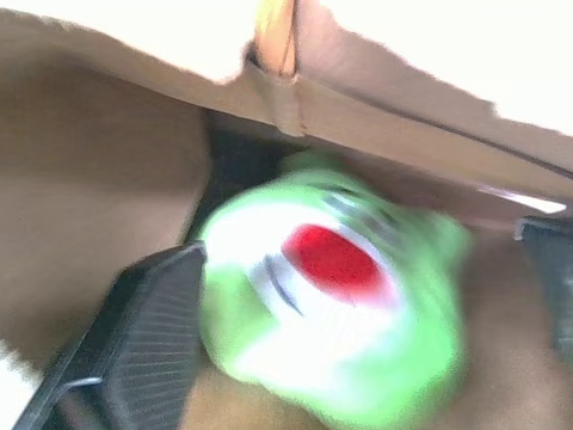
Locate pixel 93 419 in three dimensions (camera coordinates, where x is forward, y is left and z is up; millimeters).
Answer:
(64, 26, -27)

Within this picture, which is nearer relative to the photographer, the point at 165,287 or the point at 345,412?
the point at 165,287

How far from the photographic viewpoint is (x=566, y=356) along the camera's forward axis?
83 millimetres

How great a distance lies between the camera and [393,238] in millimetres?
131

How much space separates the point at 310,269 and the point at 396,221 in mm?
31

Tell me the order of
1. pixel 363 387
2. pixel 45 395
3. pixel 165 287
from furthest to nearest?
pixel 363 387, pixel 165 287, pixel 45 395

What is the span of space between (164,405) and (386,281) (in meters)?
0.065

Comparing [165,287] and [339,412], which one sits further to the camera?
[339,412]

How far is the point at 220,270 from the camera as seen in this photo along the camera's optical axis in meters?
0.128

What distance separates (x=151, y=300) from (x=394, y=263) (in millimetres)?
70

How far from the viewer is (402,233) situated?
135 millimetres

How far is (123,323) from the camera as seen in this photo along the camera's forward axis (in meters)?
0.070

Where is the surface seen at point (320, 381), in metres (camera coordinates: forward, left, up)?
(0.120, -0.009, -0.043)

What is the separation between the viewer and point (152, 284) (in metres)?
0.079

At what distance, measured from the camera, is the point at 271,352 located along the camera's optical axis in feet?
0.409

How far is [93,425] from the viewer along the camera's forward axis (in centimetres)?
6.4

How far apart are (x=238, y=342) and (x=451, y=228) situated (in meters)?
0.073

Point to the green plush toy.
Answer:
[332,308]
